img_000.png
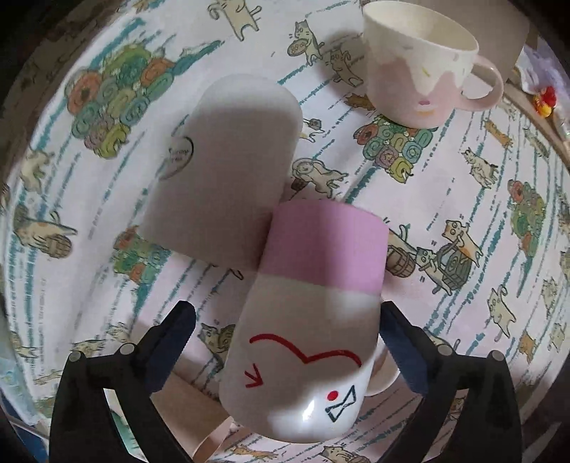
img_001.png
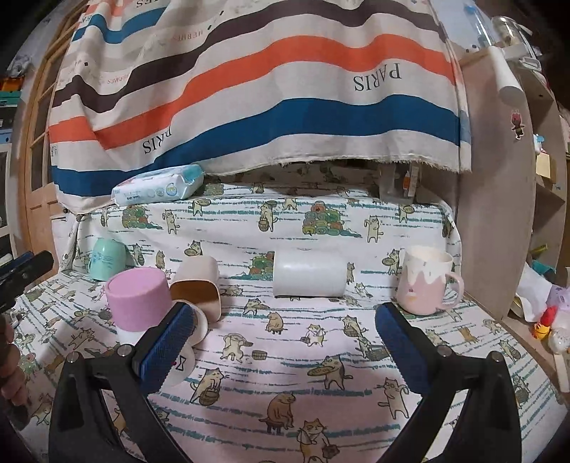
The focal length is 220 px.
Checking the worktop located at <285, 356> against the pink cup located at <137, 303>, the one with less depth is the pink cup.
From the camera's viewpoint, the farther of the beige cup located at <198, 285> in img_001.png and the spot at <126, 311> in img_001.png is the beige cup located at <198, 285> in img_001.png.
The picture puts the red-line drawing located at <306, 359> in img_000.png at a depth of 7 cm.
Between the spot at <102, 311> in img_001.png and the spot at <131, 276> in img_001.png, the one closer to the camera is the spot at <131, 276> in img_001.png.
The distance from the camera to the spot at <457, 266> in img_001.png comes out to 36 cm.
